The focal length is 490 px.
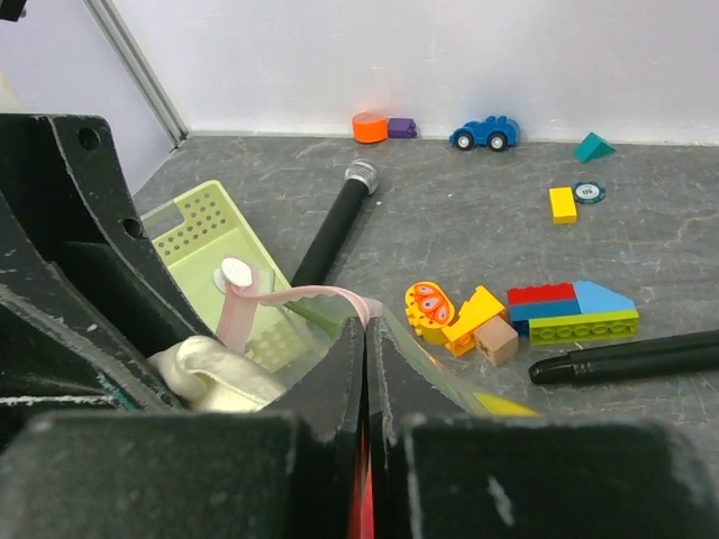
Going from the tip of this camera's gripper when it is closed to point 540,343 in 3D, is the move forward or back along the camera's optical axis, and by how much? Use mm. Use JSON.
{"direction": "forward", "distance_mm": 317}

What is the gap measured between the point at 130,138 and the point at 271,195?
1.215ft

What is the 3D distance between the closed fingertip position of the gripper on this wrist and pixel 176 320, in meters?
0.057

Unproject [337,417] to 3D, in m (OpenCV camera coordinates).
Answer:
(-0.003, 0.023, 0.076)

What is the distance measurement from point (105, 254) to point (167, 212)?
541 millimetres

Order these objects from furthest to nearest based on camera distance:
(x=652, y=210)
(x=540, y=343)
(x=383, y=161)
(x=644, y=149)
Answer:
(x=383, y=161)
(x=644, y=149)
(x=652, y=210)
(x=540, y=343)

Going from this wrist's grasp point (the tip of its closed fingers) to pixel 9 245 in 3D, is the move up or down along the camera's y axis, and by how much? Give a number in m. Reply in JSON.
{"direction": "up", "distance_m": 0.024}

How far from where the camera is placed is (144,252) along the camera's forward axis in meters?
0.158

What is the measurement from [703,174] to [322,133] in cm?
55.7

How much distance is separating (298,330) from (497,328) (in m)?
0.312

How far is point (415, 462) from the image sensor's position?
0.113 feet

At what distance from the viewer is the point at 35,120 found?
149mm

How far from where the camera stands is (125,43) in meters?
0.862

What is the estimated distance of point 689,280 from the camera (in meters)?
0.473

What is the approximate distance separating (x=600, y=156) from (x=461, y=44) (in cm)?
23.7

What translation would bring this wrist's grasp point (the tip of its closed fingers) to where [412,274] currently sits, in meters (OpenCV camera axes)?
(0.061, -0.011, 0.423)

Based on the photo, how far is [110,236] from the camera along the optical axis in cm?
15.2

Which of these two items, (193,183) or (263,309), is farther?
(193,183)

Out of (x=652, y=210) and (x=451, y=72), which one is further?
(x=451, y=72)

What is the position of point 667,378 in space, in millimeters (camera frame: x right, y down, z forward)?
(270, 96, 415)

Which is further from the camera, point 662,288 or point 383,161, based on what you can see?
point 383,161

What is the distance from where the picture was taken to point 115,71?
0.874 m

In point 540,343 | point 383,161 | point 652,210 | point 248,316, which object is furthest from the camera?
point 383,161

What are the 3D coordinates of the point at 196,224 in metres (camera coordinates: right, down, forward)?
(-0.227, -0.063, 0.681)

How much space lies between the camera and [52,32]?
771 millimetres

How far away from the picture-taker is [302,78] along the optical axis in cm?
79.2
